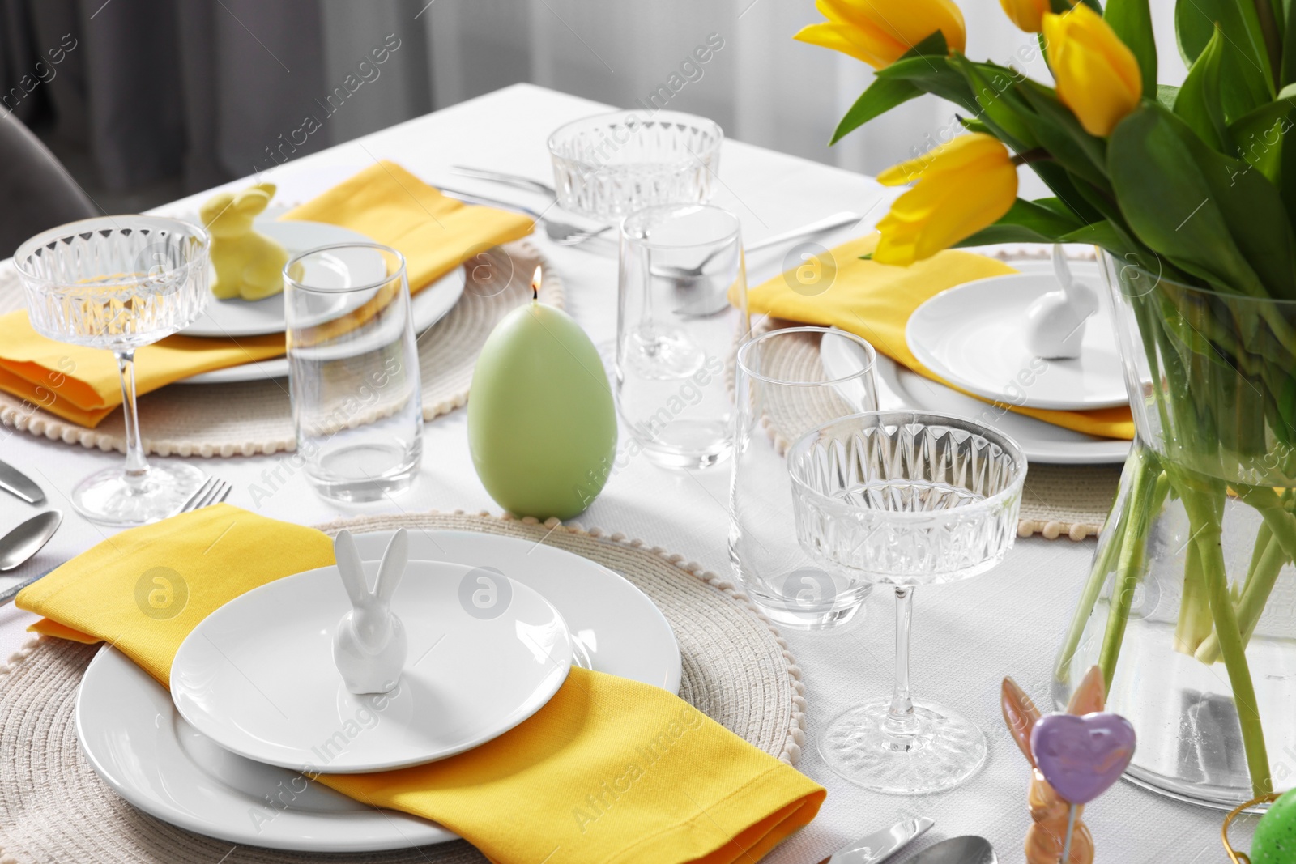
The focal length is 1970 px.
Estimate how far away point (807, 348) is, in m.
1.314
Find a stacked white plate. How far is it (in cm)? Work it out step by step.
Position in the image: (440, 671)
Edge pixels: (97, 770), (652, 604)
Span in pixels = sqrt((652 - 97)^2 + (770 - 604)^2) = 579 px
Real span: about 27.9 cm
Depth = focal length * real span / span in pixels = 1970 * 27.9 / 579 = 94.9 cm
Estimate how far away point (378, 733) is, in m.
0.923
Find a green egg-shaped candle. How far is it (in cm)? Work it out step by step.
Position in the image: (541, 414)
Edge pixels: (535, 271), (548, 514)
Span in pixels = sqrt((548 - 535)^2 + (514 - 271)^2) = 243 px
Real span: about 14.1 cm
Depth = focal length * real span / span in pixels = 1970 * 14.1 / 243 = 114.3 cm
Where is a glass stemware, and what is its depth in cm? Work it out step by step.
Position in the image: (905, 546)
Edge pixels: (902, 792), (905, 410)
Span in pixels = sqrt((905 - 902)^2 + (792 - 410)^2) = 382 px
Real span: about 18.5 cm
Depth = focal length * real span / span in pixels = 1970 * 18.5 / 382 = 95.4 cm
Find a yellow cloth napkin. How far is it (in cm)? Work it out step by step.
Position in the image: (892, 308)
Edge pixels: (775, 278), (1133, 420)
Span in pixels = sqrt((1133 - 775)^2 + (420 - 278)^2) = 385 px
Real span: about 26.7 cm
Depth = focal length * real span / span in pixels = 1970 * 26.7 / 385 = 136.6 cm
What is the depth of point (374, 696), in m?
0.952
